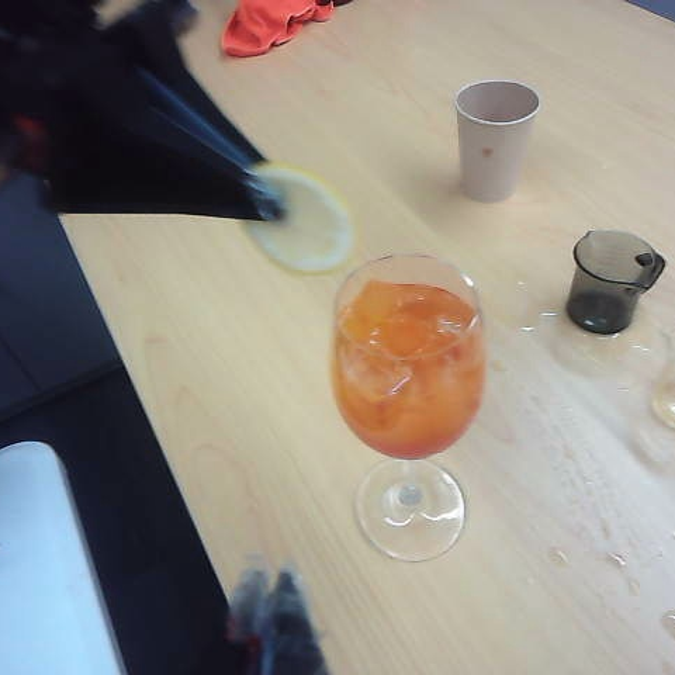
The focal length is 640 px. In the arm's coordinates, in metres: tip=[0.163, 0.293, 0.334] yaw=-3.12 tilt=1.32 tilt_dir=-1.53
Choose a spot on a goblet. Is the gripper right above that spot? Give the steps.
Goblet: at (408, 369)
Going straight down, the gripper lands: below the image
Error right in the image: about 0.029 m
Error up in the image: about 0.145 m
Image right, in the arm's axes = (cos(yaw), sin(yaw)) = (cos(-3.12), sin(-3.12)) = (-1.000, -0.022)
Image up, in the arm's axes = (-sin(yaw), cos(yaw)) = (0.022, -1.000)
Move = error right * image right + error up * image up = 0.029 * (-1.000, -0.022) + 0.145 * (0.022, -1.000) = (-0.026, -0.146) m
Goal = tip + move = (0.163, 0.293) + (-0.026, -0.146) = (0.137, 0.147) m
Distance to move = sqrt((-0.026)^2 + (-0.146)^2) = 0.148 m
Lined up (within 0.02 m)? 0.148 >= 0.02, so no
